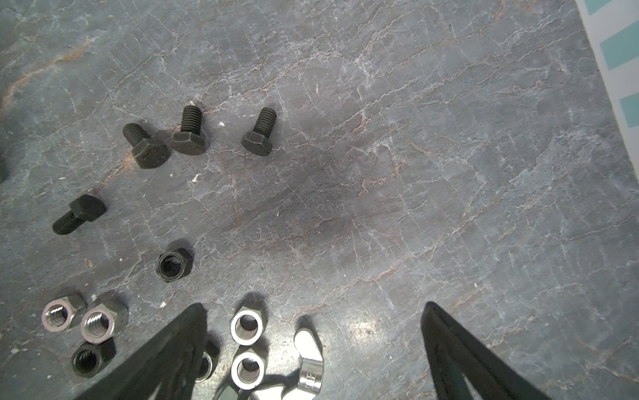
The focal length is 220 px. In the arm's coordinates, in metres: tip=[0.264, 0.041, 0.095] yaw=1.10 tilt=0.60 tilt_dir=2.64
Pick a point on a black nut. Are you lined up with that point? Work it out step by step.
Black nut: pixel (174, 261)
Spot straight below the gripper: (309, 274)
Gap right in the picture ≈ -0.105 m
Gap up in the picture ≈ 0.010 m
Picture right, in the arm's axes = (cos(yaw), sin(yaw)) = (cos(1.10), sin(1.10)) = (0.454, 0.891)
Picture up, in the arm's axes = (-sin(yaw), cos(yaw)) = (-0.891, 0.454)
Move = gap right × picture right + gap up × picture up = -0.105 × (0.454, 0.891) + 0.010 × (-0.891, 0.454) = (-0.057, -0.089) m
New position = tip + move = (0.264, 0.041) + (-0.057, -0.089) = (0.207, -0.048) m
Length of the move = √((-0.057)² + (-0.089)²) = 0.106 m
Lined up (within 0.02 m)? 0.106 ≥ 0.02, so no
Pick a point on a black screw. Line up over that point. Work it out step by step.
Black screw: pixel (87, 207)
Spot straight below the gripper: (309, 274)
Gap right in the picture ≈ -0.163 m
Gap up in the picture ≈ 0.049 m
Picture right, in the arm's axes = (cos(yaw), sin(yaw)) = (cos(1.10), sin(1.10)) = (0.454, 0.891)
Picture up, in the arm's axes = (-sin(yaw), cos(yaw)) = (-0.891, 0.454)
Move = gap right × picture right + gap up × picture up = -0.163 × (0.454, 0.891) + 0.049 × (-0.891, 0.454) = (-0.118, -0.123) m
New position = tip + move = (0.264, 0.041) + (-0.118, -0.123) = (0.146, -0.082) m
Length of the move = √((-0.118)² + (-0.123)²) = 0.170 m
Lined up before the move (within 0.02 m)? 0.170 ≥ 0.02, so no
